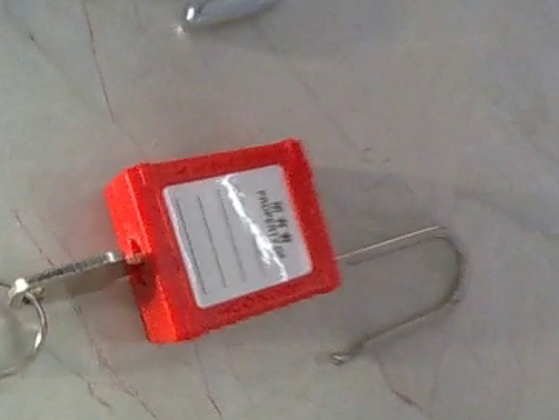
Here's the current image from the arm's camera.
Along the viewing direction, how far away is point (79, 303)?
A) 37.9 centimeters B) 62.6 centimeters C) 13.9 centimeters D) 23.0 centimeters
C
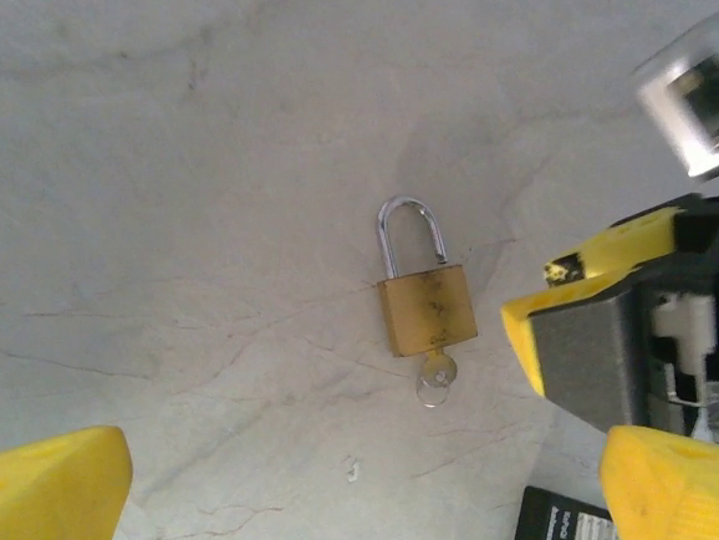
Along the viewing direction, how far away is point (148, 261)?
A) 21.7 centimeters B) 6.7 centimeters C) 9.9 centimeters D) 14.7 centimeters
A
